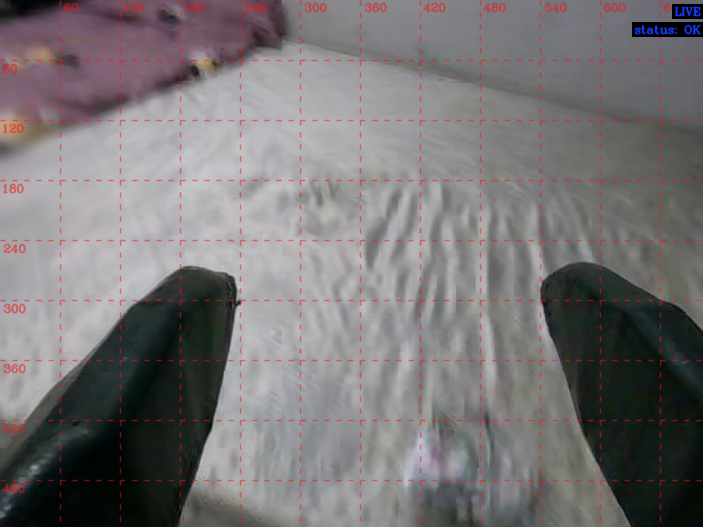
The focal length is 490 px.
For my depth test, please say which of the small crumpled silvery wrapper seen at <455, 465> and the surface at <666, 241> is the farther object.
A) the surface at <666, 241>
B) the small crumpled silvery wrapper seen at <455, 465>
A) the surface at <666, 241>
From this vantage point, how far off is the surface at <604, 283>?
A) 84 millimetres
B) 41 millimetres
A) 84 millimetres
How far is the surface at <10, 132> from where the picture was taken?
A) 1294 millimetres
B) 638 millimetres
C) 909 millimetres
B) 638 millimetres
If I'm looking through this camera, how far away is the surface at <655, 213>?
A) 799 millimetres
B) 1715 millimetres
A) 799 millimetres
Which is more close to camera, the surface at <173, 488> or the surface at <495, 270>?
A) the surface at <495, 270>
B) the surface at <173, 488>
B) the surface at <173, 488>
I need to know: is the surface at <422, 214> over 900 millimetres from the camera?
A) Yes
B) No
B) No
